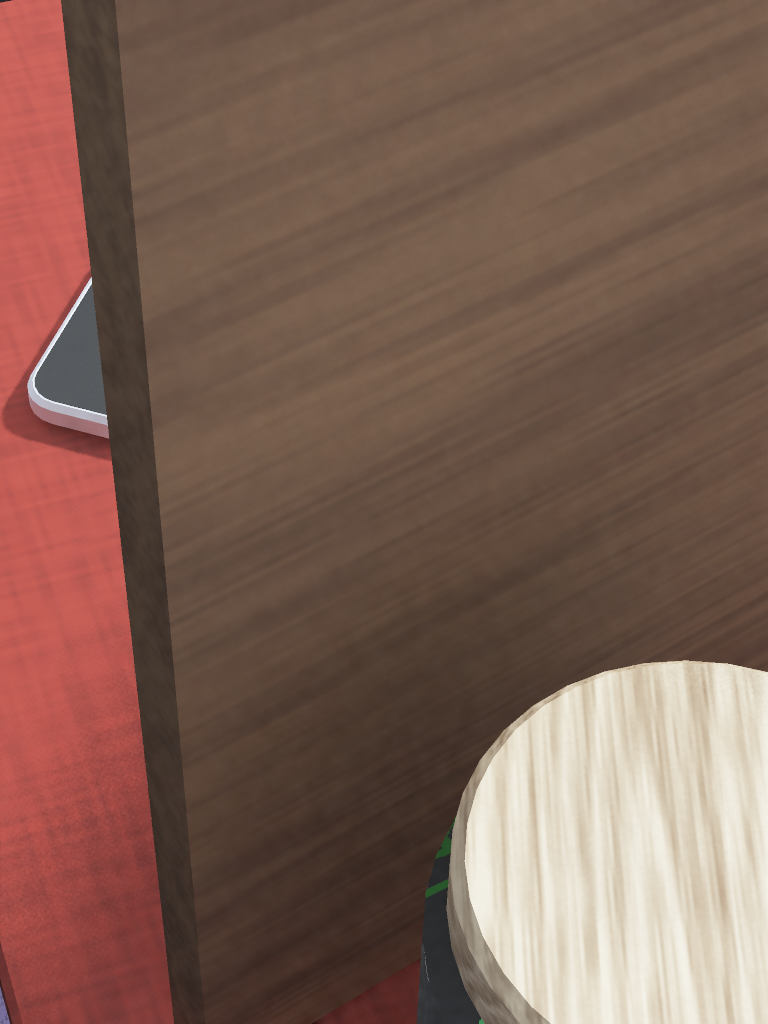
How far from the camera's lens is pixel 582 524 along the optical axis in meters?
0.374

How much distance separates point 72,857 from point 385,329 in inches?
8.20

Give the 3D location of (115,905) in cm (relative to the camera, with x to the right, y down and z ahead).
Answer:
(-5.8, 8.6, 46.5)

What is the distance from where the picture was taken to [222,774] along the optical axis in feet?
1.175

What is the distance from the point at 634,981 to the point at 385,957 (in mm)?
162

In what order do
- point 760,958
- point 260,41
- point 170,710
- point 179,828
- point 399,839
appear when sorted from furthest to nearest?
point 399,839 → point 179,828 → point 170,710 → point 760,958 → point 260,41

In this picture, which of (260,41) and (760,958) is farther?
(760,958)

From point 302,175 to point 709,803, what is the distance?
0.108 meters

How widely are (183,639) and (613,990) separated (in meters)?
0.085

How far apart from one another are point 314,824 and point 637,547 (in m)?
0.078

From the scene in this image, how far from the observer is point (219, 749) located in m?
0.352

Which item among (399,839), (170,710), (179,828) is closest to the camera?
(170,710)

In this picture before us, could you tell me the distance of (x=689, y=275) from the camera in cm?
34.3

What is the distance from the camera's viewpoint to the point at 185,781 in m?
0.353

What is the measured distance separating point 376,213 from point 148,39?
0.172 feet

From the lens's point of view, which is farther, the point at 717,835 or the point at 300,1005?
the point at 300,1005

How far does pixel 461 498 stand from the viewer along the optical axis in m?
0.346

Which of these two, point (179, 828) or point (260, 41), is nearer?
point (260, 41)

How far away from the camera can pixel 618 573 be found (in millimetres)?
394

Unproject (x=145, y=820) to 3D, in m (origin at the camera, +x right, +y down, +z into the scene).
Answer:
(-0.054, 0.069, 0.479)

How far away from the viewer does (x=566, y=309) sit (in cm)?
32.8

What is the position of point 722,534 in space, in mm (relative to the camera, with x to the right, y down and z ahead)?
(65, 4, 409)

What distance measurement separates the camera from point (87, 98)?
0.257 meters
